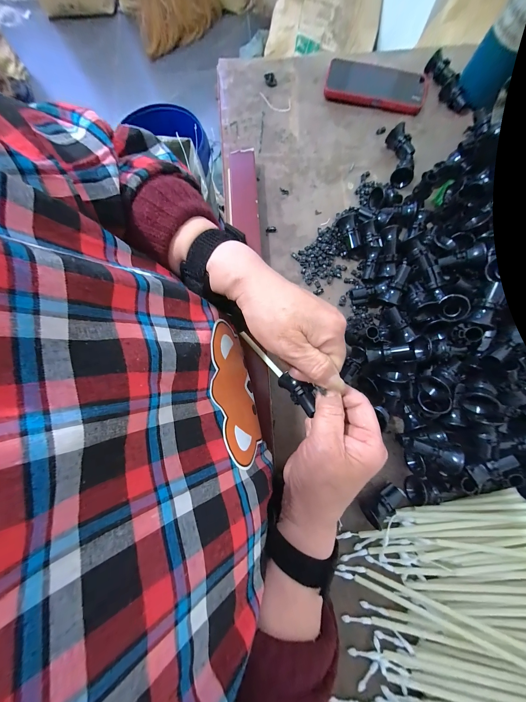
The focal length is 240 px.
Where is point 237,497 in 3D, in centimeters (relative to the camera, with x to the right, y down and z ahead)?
(-1.8, 10.6, 17.0)

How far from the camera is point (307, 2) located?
0.993m

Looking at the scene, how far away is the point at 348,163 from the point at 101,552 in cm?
52.5

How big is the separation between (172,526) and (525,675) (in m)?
0.358

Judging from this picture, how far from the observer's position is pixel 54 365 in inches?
4.41

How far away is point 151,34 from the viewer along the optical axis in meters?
1.420

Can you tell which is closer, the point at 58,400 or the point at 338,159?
the point at 58,400

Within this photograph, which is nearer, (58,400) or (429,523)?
(58,400)

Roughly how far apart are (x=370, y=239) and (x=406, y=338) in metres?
0.150

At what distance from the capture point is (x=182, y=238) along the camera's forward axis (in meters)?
0.197

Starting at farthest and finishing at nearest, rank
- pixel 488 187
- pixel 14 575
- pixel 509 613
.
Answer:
pixel 488 187 → pixel 509 613 → pixel 14 575

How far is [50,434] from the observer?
0.100m

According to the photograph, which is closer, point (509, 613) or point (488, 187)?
point (509, 613)

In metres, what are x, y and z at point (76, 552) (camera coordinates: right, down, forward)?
(-0.082, 0.088, 0.103)

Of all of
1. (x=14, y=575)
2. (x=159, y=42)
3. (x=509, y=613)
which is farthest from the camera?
(x=159, y=42)

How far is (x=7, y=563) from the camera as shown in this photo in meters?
0.083

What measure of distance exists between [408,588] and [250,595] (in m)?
0.206

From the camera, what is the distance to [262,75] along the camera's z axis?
41.8 cm

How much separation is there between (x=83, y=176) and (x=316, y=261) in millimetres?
270

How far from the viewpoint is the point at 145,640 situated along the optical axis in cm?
10.7

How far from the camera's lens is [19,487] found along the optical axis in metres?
0.088

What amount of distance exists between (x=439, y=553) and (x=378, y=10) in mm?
1931

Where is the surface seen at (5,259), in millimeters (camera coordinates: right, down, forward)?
(-105, -37, 96)
